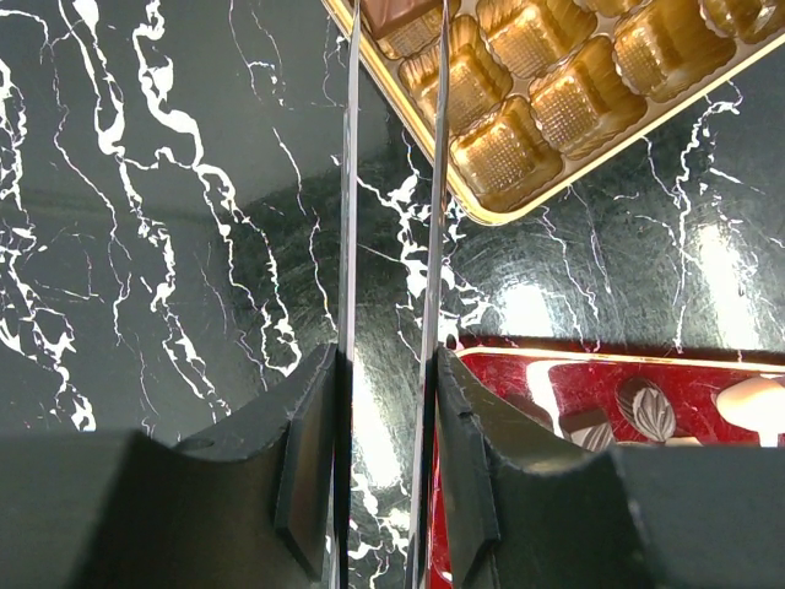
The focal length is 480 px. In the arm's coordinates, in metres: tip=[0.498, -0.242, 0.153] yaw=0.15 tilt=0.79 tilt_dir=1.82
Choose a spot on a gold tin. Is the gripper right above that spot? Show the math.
Gold tin: at (559, 82)
Spot straight below the gripper: (411, 314)
Error right in the picture ≈ 0.078 m
Error up in the picture ≈ 0.128 m
Picture right, in the arm's axes = (cos(yaw), sin(yaw)) = (cos(0.15), sin(0.15)) = (0.989, 0.149)
Picture up, in the arm's axes = (-sin(yaw), cos(yaw)) = (-0.149, 0.989)
Move = error right · picture right + error up · picture up = 0.078 · (0.989, 0.149) + 0.128 · (-0.149, 0.989) = (0.058, 0.138) m
New position = tip + move = (0.498, -0.242) + (0.058, 0.138) = (0.556, -0.104) m
Length of the move = √(0.058² + 0.138²) = 0.150 m
Lined up (within 0.02 m)? 0.150 ≥ 0.02, so no
